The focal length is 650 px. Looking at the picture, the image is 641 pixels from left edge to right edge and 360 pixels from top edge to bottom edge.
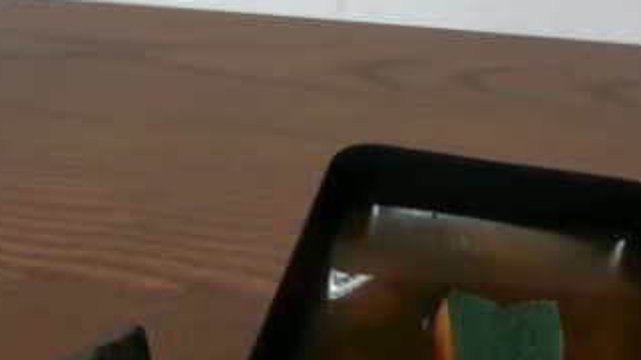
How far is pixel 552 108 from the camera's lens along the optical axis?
475 millimetres

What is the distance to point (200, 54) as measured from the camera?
1.784 feet

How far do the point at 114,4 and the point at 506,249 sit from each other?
0.45m

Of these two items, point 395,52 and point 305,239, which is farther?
point 395,52

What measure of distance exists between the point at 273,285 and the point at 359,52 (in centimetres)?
27.5

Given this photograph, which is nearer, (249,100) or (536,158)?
(536,158)

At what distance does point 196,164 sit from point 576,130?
0.872ft

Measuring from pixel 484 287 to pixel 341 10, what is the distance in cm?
34.2

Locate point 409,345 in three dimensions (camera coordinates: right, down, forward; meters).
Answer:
(0.041, 0.075, 0.298)

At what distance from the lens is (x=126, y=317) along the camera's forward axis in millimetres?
318

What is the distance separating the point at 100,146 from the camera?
434 mm

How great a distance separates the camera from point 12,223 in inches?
14.71

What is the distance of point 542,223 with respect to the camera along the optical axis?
14.07 inches

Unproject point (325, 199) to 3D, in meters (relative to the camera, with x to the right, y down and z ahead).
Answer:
(0.004, 0.010, 0.332)

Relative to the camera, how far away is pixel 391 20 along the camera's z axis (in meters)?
0.58

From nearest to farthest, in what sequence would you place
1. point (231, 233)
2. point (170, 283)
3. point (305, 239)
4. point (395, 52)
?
point (305, 239) < point (170, 283) < point (231, 233) < point (395, 52)

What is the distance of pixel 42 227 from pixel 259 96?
0.18 meters

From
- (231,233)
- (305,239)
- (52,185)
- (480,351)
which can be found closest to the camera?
(480,351)

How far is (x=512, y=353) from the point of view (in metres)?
0.26

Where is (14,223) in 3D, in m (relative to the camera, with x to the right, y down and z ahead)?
(-0.162, 0.023, 0.374)

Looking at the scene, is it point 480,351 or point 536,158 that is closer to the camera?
point 480,351

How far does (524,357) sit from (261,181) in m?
0.20

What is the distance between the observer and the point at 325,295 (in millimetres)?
321
